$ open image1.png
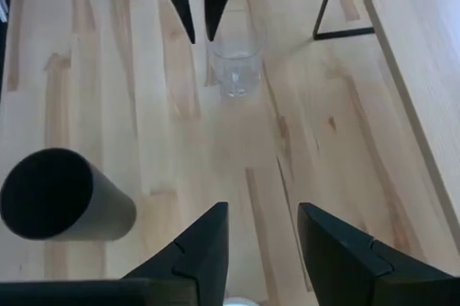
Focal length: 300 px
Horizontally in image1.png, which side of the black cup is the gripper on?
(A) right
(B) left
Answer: A
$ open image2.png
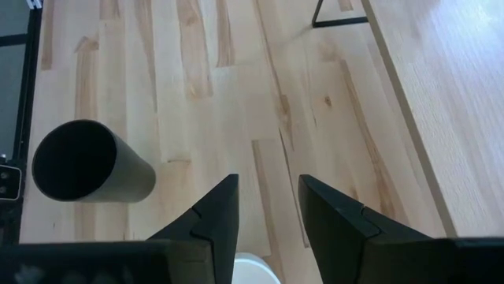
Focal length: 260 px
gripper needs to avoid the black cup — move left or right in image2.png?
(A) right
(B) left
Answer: A
